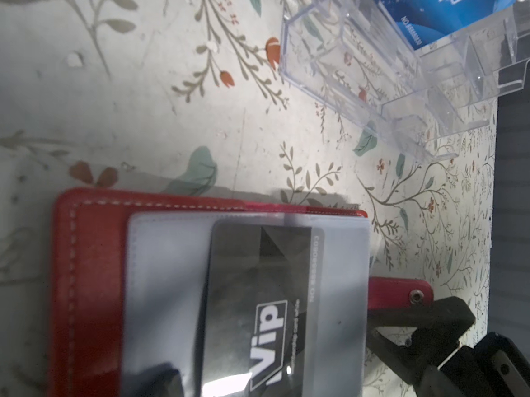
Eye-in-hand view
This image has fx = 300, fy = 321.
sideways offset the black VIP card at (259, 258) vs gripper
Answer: 1.4 cm to the left
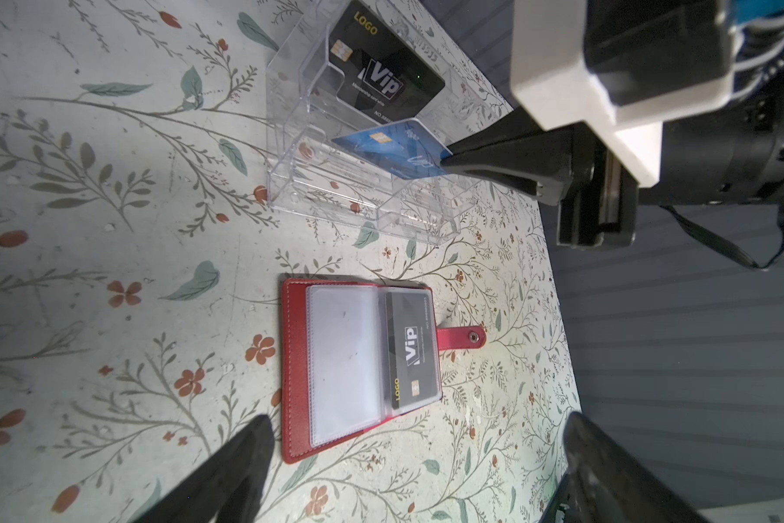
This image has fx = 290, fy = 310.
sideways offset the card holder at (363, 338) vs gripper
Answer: 4.0 cm to the left
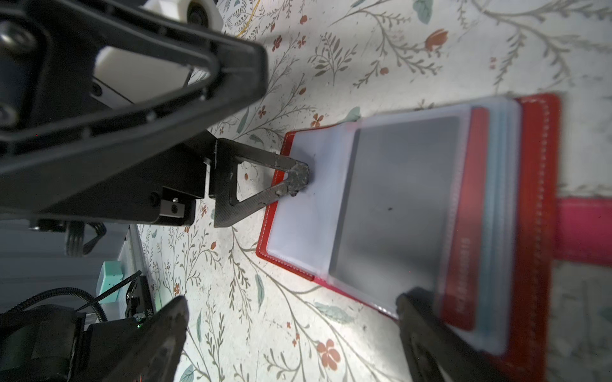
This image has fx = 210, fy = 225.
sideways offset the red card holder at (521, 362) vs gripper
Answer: 8.0 cm to the right
